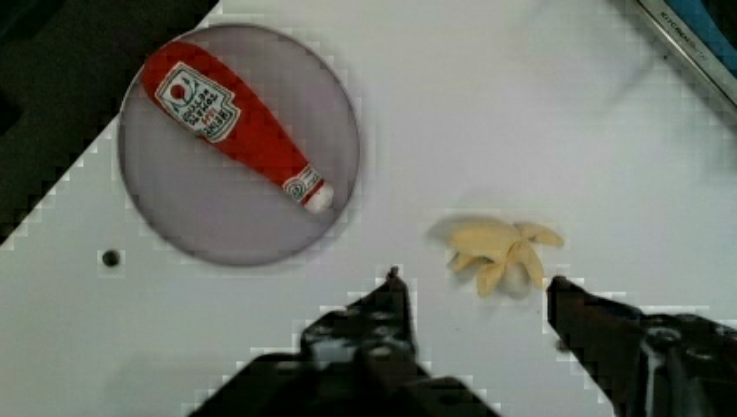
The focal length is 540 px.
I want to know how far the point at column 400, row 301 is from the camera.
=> The point at column 400, row 301 sits about 0.136 meters away.
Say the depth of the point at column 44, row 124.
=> 1.225 meters or so.
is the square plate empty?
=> The plate is round, not square, and it isn't empty.
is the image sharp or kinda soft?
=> It's fairly soft, with blocky compression artifacts around the edges of things.
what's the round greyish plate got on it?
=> A red Heinz ketchup bottle is lying on the plate.
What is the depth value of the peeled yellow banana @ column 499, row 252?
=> The depth is 0.553 meters.
